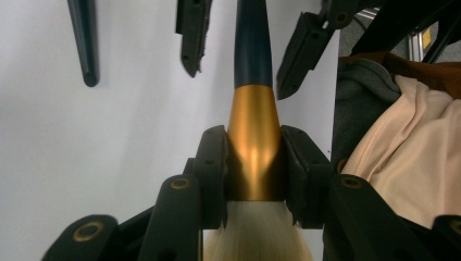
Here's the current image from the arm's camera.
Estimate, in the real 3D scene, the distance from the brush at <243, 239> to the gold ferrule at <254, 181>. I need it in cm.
Approx. 1.8 cm
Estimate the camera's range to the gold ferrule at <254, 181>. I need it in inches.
Approx. 3.0 in
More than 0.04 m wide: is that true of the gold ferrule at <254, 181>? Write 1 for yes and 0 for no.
0
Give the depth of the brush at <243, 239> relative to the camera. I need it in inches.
Approx. 2.7 in
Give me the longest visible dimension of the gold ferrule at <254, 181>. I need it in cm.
Approx. 3.8 cm
